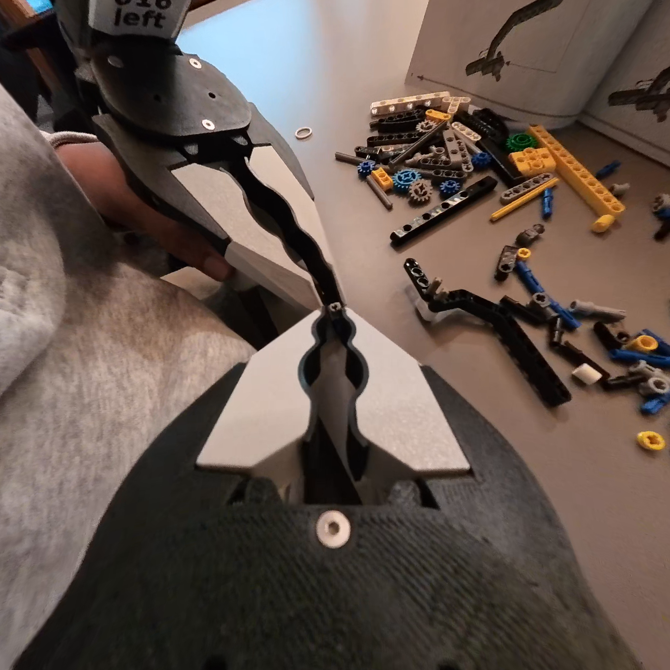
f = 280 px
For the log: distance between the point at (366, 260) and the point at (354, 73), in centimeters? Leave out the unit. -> 26.0
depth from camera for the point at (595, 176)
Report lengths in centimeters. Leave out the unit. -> 19.2
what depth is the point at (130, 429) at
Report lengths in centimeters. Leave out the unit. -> 11.2
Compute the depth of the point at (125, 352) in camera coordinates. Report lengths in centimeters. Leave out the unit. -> 13.2
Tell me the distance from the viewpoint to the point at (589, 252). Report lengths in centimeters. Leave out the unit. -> 17.0
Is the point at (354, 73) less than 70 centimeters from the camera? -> Yes
